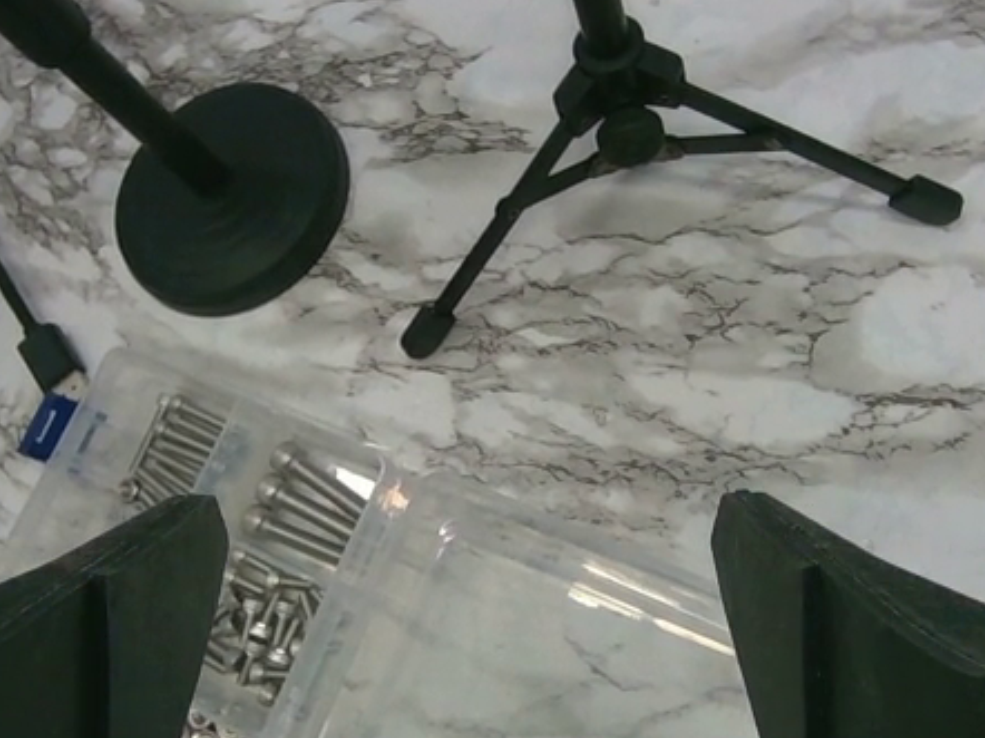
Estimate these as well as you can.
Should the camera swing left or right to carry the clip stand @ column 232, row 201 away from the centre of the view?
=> right
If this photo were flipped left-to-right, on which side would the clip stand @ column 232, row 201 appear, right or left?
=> right
